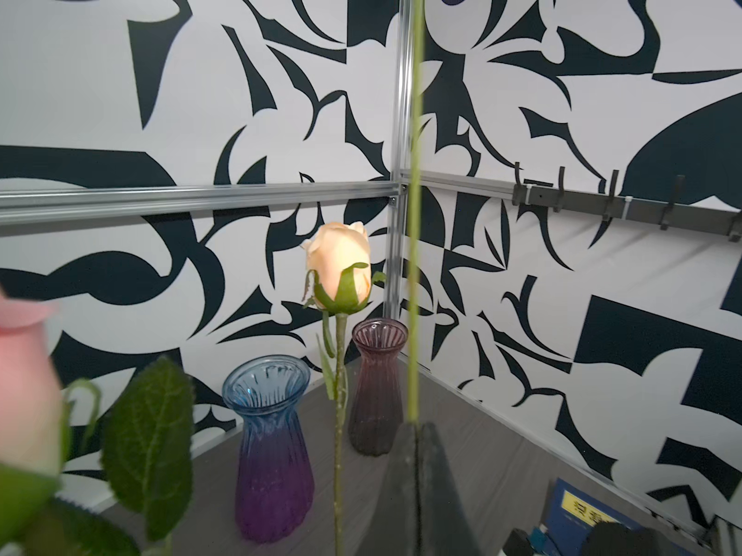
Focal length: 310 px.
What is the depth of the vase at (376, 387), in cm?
52.7
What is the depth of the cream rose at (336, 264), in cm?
20.2
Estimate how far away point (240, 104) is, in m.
0.49
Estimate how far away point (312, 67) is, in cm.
56.1
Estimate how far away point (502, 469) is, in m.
0.56
